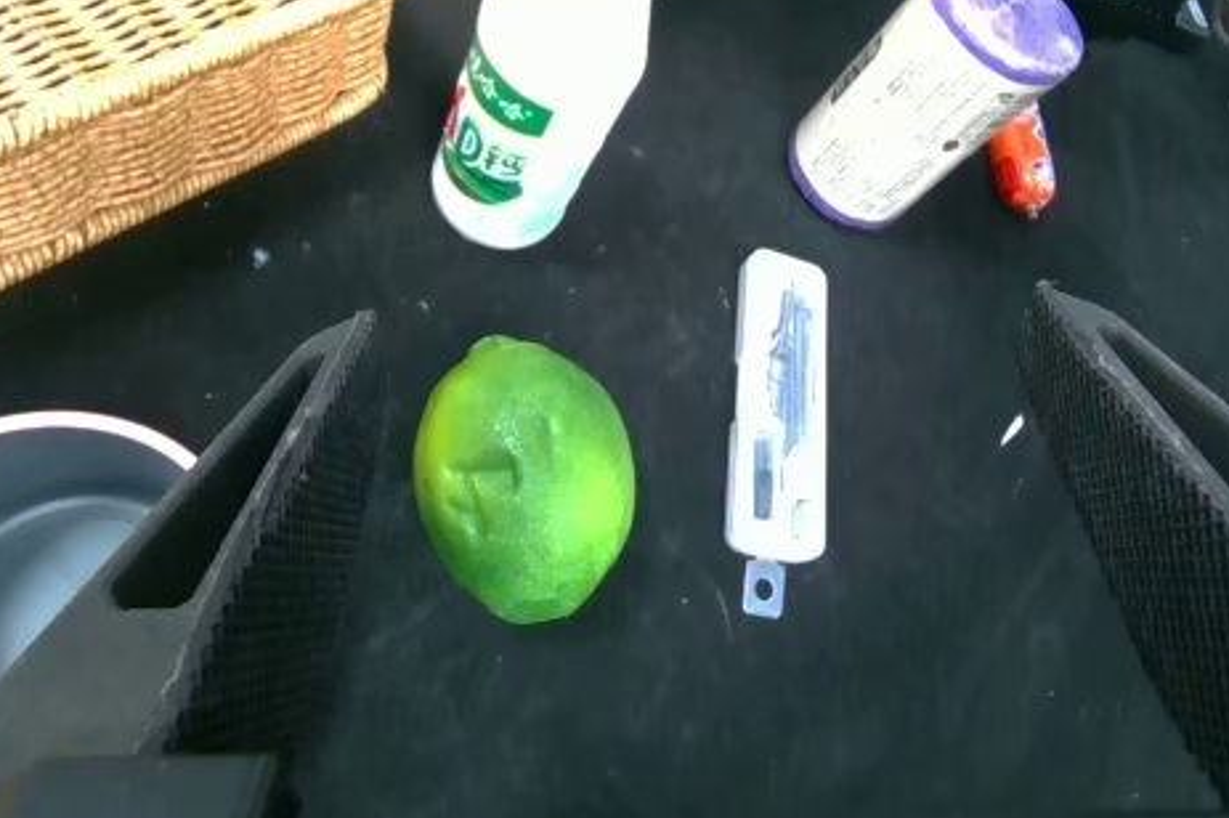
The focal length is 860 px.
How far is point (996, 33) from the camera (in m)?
0.308
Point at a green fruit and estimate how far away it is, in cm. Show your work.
Pixel: (524, 450)
Edges: (435, 387), (611, 564)
Size in pixels = √((611 - 435)² + (564 - 387)²) = 250 px
Actual size ≈ 7.2 cm
Distance from the camera = focal length × actual size / size in pixels = 860 × 7.2 / 250 = 24.8 cm
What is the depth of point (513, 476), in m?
0.233
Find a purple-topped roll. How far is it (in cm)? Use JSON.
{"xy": [972, 51], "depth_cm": 30.8}
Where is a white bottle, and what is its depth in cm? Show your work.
Pixel: (553, 70)
Edges: (475, 32), (635, 82)
Size in pixels = √((635 - 475)² + (82 - 32)²) = 168 px
Actual size ≈ 4.8 cm
Distance from the camera = focal length × actual size / size in pixels = 860 × 4.8 / 168 = 24.6 cm
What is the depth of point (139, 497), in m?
0.240
